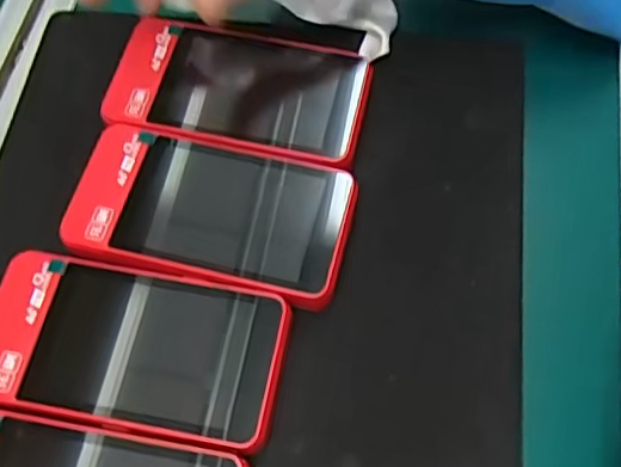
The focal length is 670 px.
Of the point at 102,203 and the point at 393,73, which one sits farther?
the point at 393,73

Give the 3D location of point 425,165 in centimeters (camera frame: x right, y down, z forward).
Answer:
(5.3, -3.1, 30.4)

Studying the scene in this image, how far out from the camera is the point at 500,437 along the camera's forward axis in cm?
26.1

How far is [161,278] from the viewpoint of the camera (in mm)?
274

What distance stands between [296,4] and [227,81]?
7.4 centimetres

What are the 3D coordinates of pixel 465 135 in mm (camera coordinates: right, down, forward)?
(73, -46, 312)

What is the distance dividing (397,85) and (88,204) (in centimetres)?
15.2

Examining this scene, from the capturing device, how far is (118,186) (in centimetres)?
29.3

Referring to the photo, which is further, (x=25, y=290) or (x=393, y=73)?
(x=393, y=73)

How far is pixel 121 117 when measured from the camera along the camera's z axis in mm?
308

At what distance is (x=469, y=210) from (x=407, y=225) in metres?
0.028

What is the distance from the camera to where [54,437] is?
25.1 centimetres

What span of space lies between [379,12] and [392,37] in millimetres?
25

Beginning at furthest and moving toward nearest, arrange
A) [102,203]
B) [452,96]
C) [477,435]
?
[452,96], [102,203], [477,435]

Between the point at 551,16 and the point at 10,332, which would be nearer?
the point at 10,332

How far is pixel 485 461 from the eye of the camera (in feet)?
0.846

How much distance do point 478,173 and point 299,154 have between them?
0.268 ft

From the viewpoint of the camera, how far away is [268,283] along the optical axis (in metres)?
0.271

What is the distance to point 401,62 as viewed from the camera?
0.328 m

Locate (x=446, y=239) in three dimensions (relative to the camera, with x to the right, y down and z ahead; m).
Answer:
(0.059, 0.003, 0.290)

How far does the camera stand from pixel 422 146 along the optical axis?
1.017ft

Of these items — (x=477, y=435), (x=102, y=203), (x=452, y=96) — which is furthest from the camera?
(x=452, y=96)

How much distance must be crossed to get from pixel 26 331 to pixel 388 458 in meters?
0.150
